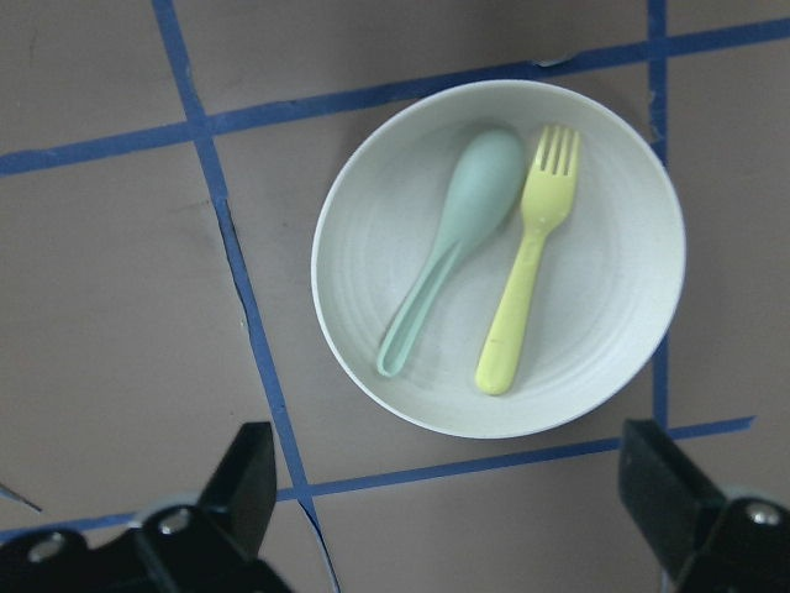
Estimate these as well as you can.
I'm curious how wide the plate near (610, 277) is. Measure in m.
0.196m
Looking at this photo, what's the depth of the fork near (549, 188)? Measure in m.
0.300m
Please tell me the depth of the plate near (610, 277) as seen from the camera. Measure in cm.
33.9cm
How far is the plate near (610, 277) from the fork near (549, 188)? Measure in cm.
7.5cm
